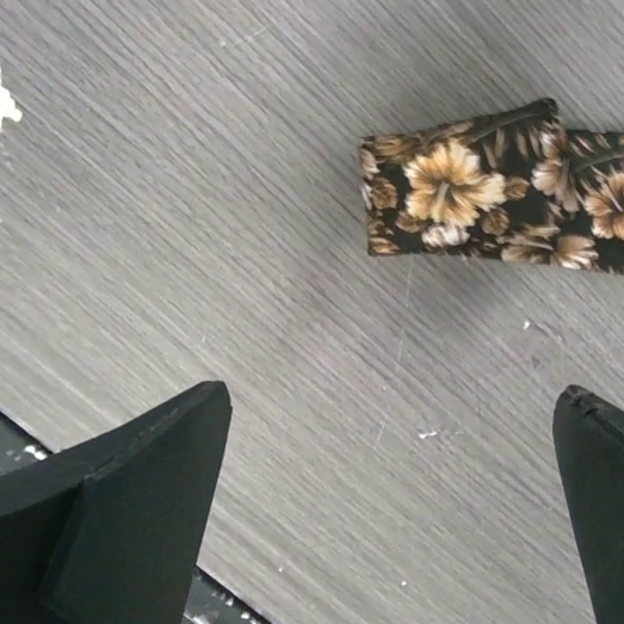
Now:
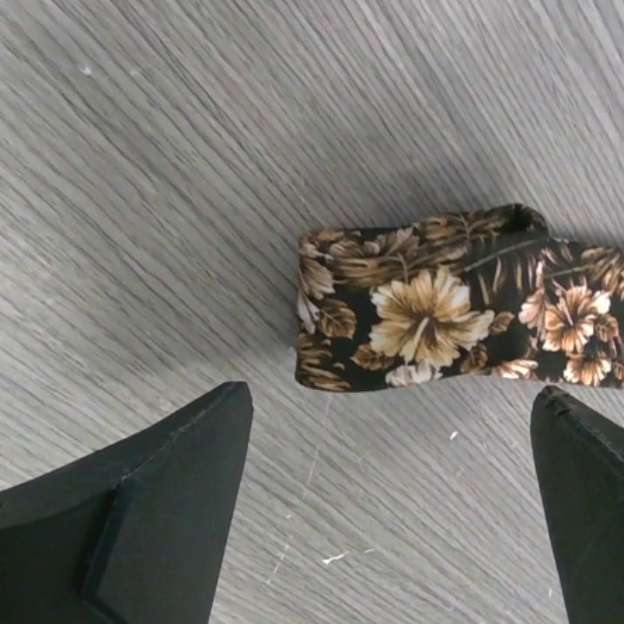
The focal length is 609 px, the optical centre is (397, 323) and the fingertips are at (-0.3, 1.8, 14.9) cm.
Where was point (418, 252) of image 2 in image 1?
[434, 131]
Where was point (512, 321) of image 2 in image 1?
[528, 188]
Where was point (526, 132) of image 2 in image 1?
[555, 42]
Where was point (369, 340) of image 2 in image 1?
[406, 206]
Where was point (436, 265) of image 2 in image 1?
[448, 139]
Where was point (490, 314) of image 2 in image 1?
[499, 177]
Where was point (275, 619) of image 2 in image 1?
[384, 485]
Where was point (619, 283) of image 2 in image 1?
out of view
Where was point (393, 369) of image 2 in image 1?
[427, 230]
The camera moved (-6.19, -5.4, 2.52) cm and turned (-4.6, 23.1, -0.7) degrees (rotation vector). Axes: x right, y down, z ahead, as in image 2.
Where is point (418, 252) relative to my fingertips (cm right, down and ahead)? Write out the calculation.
In image 1: (434, 131)
Lens distortion: small
Corrected for the turn = (434, 131) rotated by (4.6, -23.1, 0.7) degrees = (180, 61)
Parallax in x = 180 − 418 = -238 px
Pixels from centre = 180 − 397 = -217 px
Depth = (focal length × move right − pixels from centre × move ahead) ÷ parallax = (609 × (-6.19) − (-217) × 2.52) ÷ (-238) = (-3769.71 − (-546.84)) ÷ (-238) = -3222.87 ÷ (-238) = 13.5 cm
Right of the camera = (x − centre x) × depth ÷ focal length = (418 − 397) × 13.5 ÷ 609 = 0.5 cm
Down from the camera = (y − centre y) × depth ÷ focal length = (252 − 323) × 13.5 ÷ 609 = -1.6 cm
From the fingertips = (right, down, depth) − fingertips = (0.5, -1.6, 13.5) − (-0.3, 1.8, 14.9) = (0.8, -3.4, -1.4) cm
Is that point where the fingertips would close? no
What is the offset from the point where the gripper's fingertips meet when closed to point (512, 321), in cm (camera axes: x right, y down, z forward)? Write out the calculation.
In image 1: (528, 188)
Lens distortion: small
Corrected for the turn = (528, 188) rotated by (4.6, -23.1, 0.7) degrees = (281, 136)
Parallax in x = 281 − 512 = -231 px
Pixels from centre = 281 − 397 = -116 px
Depth = (focal length × move right − pixels from centre × move ahead) ÷ parallax = (609 × (-6.19) − (-116) × 2.52) ÷ (-231) = (-3769.71 − (-292.32)) ÷ (-231) = -3477.39 ÷ (-231) = 15.1 cm
Right of the camera = (x − centre x) × depth ÷ focal length = (512 − 397) × 15.1 ÷ 609 = 2.9 cm
Down from the camera = (y − centre y) × depth ÷ focal length = (321 − 323) × 15.1 ÷ 609 = 0.0 cm
From the fingertips = (right, down, depth) − fingertips = (2.9, 0.0, 15.1) − (-0.3, 1.8, 14.9) = (3.2, -1.8, 0.2) cm
Is that point where the fingertips would close? no
